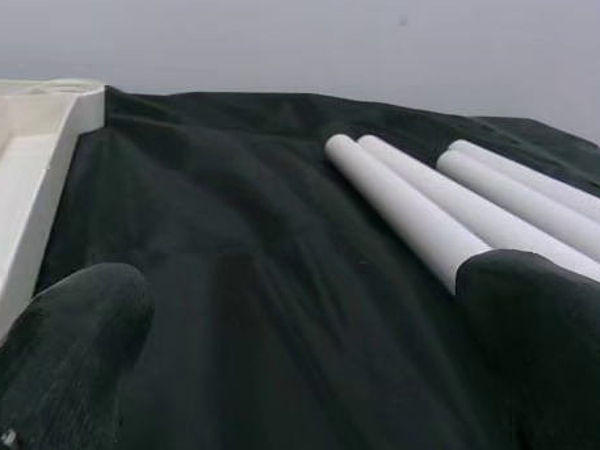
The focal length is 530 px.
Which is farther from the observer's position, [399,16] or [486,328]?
[399,16]

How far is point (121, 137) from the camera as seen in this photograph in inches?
16.10

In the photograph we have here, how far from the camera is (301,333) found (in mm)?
217

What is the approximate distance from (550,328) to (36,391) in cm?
6.9

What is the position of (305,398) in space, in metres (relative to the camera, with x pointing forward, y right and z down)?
(0.184, 0.002, 0.060)

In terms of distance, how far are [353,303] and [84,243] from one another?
14.4 cm

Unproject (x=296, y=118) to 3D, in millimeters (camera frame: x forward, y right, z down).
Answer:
(494, -4, -99)

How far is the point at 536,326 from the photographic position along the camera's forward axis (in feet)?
0.268

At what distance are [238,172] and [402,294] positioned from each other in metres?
0.160

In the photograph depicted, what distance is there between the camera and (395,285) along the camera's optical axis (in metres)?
0.257

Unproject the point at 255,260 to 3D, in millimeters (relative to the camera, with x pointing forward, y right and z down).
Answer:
(268, -23, 18)

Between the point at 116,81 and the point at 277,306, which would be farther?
the point at 116,81

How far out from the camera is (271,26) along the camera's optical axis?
20.89 inches

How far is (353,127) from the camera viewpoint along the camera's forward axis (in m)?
0.496

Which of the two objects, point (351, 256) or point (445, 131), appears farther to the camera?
point (445, 131)

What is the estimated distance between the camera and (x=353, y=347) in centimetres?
21.3

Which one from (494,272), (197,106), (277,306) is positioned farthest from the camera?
(197,106)

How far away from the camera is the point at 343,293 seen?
24.6 centimetres

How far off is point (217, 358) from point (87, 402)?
0.438 feet

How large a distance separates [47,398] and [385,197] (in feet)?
0.945

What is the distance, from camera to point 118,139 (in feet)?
1.331

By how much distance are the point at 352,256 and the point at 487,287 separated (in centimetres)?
18.7

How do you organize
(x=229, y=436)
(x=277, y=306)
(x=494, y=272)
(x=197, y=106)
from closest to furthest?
(x=494, y=272) < (x=229, y=436) < (x=277, y=306) < (x=197, y=106)
